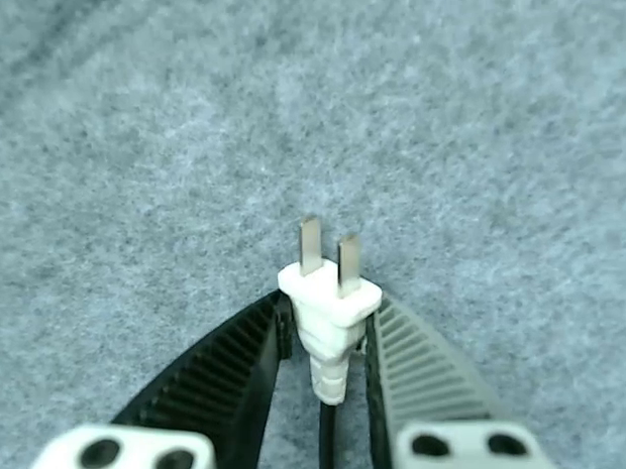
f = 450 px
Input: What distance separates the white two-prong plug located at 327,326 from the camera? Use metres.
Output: 0.114 metres
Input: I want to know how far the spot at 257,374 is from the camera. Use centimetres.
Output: 10.0 centimetres
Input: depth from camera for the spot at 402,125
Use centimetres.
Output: 10.3 centimetres
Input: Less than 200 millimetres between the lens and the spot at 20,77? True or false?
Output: True
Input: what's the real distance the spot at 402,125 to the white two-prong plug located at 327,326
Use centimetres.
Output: 5.2 centimetres
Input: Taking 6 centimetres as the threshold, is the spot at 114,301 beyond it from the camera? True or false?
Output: True
